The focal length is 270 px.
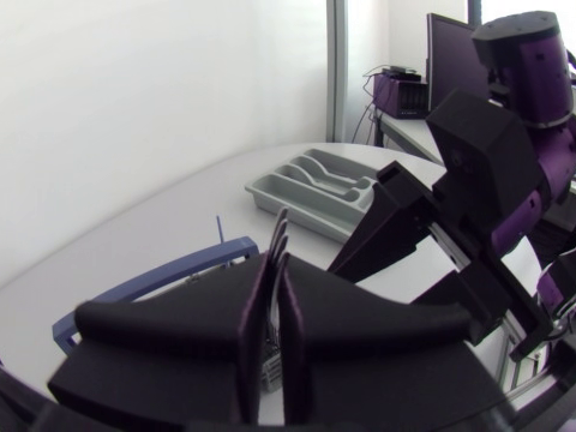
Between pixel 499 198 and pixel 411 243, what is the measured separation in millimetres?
80

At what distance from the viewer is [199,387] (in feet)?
0.112

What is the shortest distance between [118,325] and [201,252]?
0.638ft

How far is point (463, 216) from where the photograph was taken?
0.379 feet

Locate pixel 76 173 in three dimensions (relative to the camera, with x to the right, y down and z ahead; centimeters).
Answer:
(-51.3, -9.4, 50.9)

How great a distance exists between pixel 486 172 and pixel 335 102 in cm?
91.5

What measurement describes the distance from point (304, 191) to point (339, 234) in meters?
0.161

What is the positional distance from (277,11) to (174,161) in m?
0.681

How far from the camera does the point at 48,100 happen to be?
38.4cm

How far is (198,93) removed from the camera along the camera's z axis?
71.8 cm

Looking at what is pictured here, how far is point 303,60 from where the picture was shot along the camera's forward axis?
1.035m

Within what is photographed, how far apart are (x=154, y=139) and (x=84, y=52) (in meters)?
0.319

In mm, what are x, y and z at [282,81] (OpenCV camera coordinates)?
(-17, -533, 984)

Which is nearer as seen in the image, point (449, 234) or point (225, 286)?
point (225, 286)

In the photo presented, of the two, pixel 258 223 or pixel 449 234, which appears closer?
pixel 449 234

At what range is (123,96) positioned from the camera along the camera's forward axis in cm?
53.9

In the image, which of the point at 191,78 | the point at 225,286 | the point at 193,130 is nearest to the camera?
the point at 225,286

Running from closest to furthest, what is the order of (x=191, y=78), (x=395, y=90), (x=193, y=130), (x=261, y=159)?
1. (x=191, y=78)
2. (x=193, y=130)
3. (x=261, y=159)
4. (x=395, y=90)

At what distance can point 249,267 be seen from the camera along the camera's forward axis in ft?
0.278

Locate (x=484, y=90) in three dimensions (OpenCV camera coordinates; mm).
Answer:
(981, -587, 975)

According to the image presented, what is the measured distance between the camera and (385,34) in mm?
1651

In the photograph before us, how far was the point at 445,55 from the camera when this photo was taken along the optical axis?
0.880m
